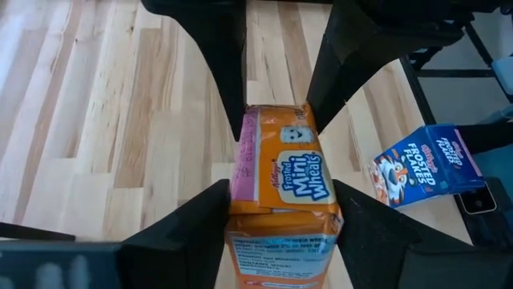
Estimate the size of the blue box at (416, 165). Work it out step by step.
Actual size ≈ 12.5 cm
Opposite edges: (372, 177), (469, 152)
Size in pixels = sqrt((469 - 372)^2 + (177 - 152)^2) = 100 px
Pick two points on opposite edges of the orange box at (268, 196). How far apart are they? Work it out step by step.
Actual size ≈ 3.5 cm
Opposite edges: (232, 197), (334, 196)
Size in pixels = sqrt((334 - 232)^2 + (197 - 196)^2) = 102 px
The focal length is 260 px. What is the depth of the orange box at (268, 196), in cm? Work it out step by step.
Distance from the camera = focal length * actual size / size in pixels = 260 * 3.5 / 102 = 8.9 cm
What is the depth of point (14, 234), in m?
0.213
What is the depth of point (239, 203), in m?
0.088
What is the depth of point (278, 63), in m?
0.459
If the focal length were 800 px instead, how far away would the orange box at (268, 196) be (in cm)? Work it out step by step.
Distance from the camera = focal length * actual size / size in pixels = 800 * 3.5 / 102 = 27.5 cm
